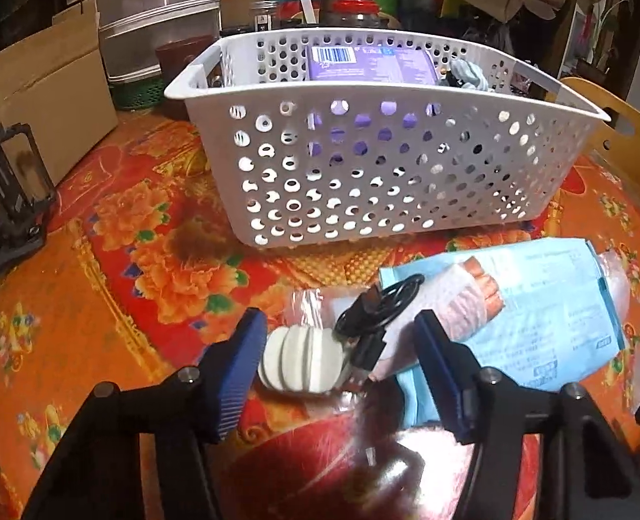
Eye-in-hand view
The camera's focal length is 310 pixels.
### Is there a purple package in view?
yes

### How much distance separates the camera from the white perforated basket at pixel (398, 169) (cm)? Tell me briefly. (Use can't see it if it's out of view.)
It's roughly 16.0 centimetres from the lens.

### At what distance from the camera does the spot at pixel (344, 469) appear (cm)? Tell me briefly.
It's 12.7 centimetres away.

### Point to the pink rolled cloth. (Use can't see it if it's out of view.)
(463, 299)

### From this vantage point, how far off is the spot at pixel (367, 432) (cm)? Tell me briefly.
Looks like 13.9 centimetres.

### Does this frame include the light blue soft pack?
yes

